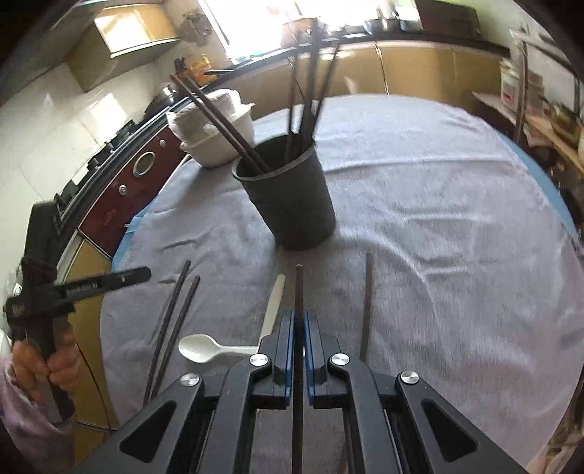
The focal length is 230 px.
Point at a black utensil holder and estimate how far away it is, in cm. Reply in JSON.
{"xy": [291, 198], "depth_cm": 18.6}
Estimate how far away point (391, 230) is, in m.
0.220
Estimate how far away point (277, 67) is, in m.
0.774
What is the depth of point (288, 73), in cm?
79.7
